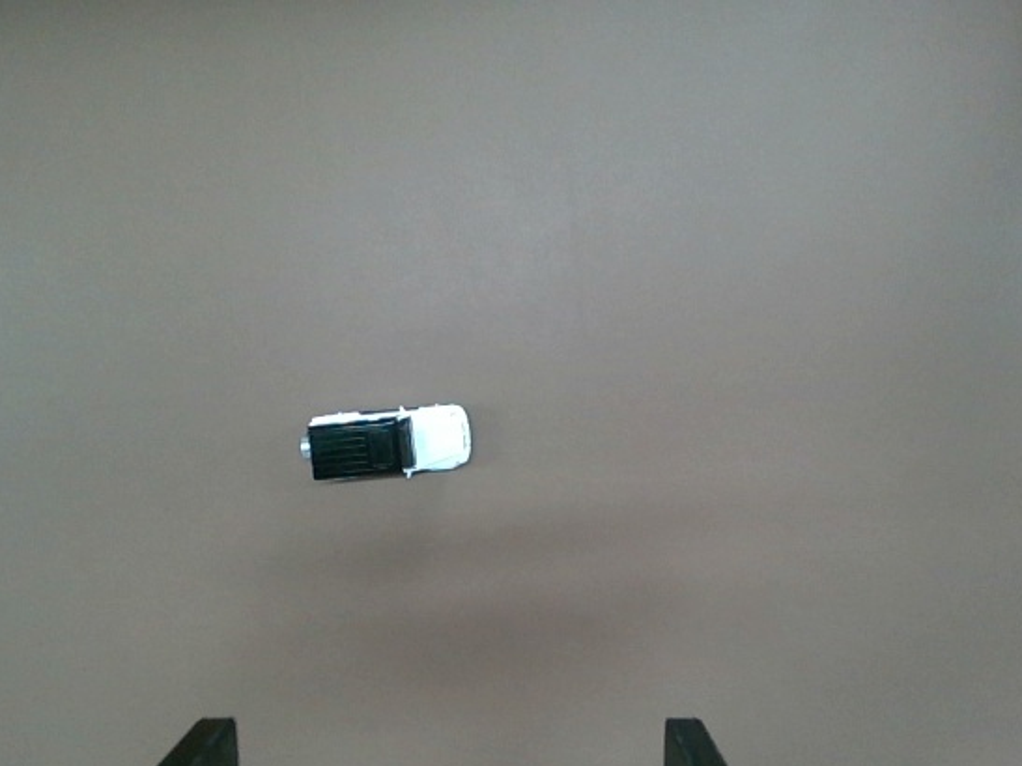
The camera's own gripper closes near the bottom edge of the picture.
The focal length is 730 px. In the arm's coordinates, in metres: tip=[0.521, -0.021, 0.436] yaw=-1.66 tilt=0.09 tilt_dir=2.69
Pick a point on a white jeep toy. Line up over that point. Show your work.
White jeep toy: at (387, 445)
Where the gripper would land: (503, 439)
Offset right in the picture ≈ -0.088 m
Offset up in the picture ≈ 0.004 m
Picture right, in the arm's axes = (cos(yaw), sin(yaw)) = (cos(-1.66), sin(-1.66)) = (-0.089, -0.996)
Picture up, in the arm's axes = (-sin(yaw), cos(yaw)) = (0.996, -0.089)
Move = offset right × picture right + offset up × picture up = -0.088 × (-0.089, -0.996) + 0.004 × (0.996, -0.089) = (0.012, 0.087) m
Target = tip + move = (0.521, -0.021) + (0.012, 0.087) = (0.533, 0.066) m
Distance to move = √(0.012² + 0.087²) = 0.088 m
Already lined up (within 0.02 m)? 0.088 ≥ 0.02, so no
